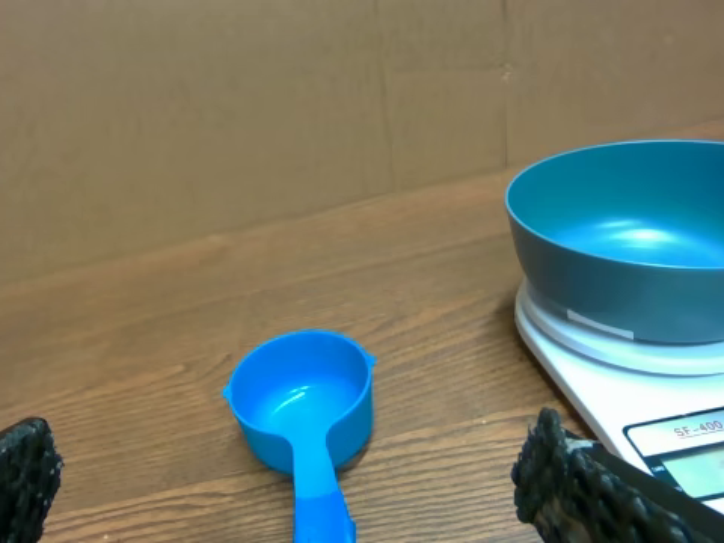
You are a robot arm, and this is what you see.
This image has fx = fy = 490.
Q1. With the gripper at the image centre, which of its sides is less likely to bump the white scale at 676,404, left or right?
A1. left

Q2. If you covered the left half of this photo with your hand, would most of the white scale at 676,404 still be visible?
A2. yes

